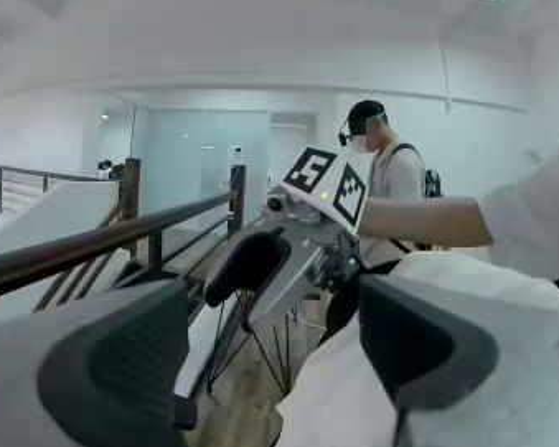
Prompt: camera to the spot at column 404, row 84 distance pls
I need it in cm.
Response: 223.9cm

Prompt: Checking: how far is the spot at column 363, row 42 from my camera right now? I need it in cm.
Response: 217.6cm

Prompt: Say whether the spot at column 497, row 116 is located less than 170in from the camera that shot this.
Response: yep

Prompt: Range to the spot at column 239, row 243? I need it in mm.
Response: 273mm

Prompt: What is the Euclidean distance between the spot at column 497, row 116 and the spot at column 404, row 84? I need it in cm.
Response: 134.4cm

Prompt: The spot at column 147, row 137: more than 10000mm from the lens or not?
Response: nope

